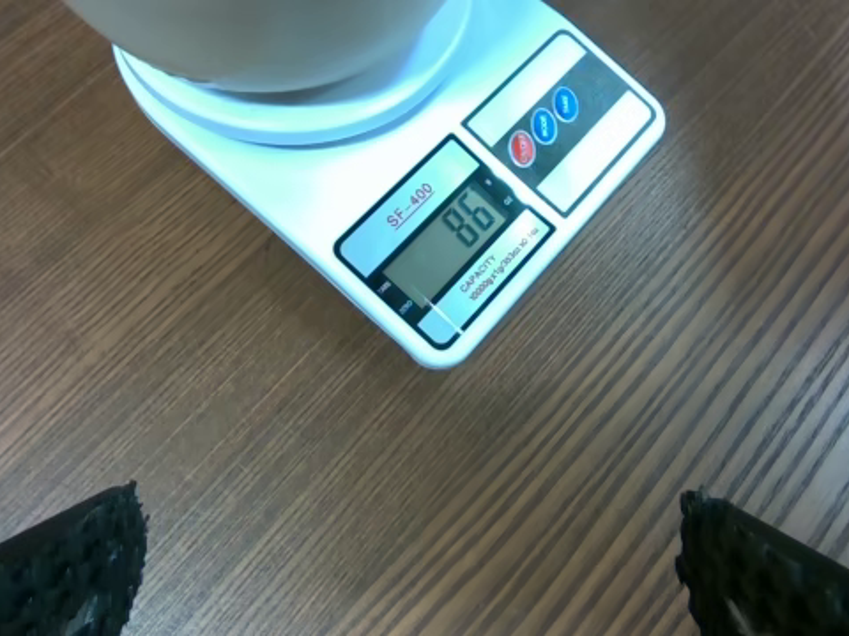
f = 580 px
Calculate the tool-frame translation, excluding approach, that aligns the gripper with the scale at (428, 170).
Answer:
Right 0.2 cm and up 2.7 cm
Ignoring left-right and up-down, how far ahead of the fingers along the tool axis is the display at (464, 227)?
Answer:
Around 13.8 cm
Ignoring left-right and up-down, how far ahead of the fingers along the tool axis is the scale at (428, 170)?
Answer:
Around 15.0 cm
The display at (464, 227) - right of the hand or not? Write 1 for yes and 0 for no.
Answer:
1
